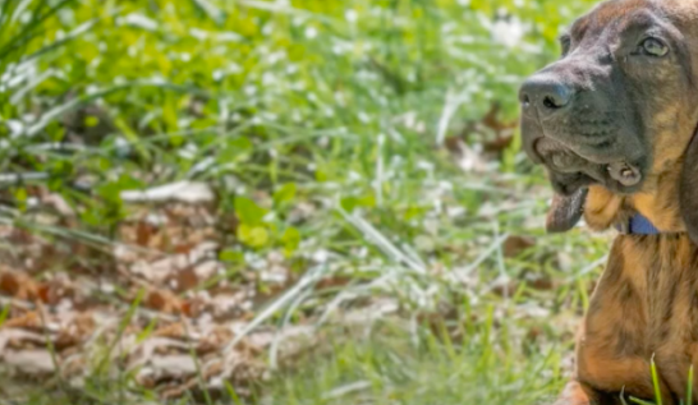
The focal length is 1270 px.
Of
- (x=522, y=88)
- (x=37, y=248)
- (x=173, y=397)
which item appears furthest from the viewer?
(x=37, y=248)

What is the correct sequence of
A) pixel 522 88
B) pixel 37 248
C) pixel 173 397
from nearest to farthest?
pixel 522 88 → pixel 173 397 → pixel 37 248

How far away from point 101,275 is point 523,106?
206 centimetres

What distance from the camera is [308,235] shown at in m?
4.39

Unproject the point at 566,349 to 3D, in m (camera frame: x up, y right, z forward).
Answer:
(-0.43, 0.64, 3.69)

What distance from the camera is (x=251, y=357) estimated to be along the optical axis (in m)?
3.78

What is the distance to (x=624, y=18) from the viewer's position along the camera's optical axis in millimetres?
2758

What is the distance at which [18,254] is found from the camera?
4.29 m

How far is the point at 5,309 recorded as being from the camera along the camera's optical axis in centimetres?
345

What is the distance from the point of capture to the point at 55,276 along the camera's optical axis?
4219 mm

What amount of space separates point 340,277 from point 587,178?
163cm

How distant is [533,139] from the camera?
2.73 m

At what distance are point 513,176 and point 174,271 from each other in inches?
49.1

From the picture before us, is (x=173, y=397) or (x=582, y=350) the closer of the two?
(x=582, y=350)

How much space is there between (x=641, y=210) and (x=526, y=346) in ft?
3.53

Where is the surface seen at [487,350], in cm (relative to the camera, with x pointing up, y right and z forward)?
(-40, 37, 337)

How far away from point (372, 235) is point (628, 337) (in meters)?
1.42

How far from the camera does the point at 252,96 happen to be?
16.7 feet

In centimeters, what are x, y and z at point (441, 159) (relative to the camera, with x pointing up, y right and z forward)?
(17, 35, 481)

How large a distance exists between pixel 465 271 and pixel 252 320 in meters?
0.70

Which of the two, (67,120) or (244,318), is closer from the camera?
(244,318)

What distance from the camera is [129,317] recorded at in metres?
3.51

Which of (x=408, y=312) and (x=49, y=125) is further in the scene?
(x=49, y=125)
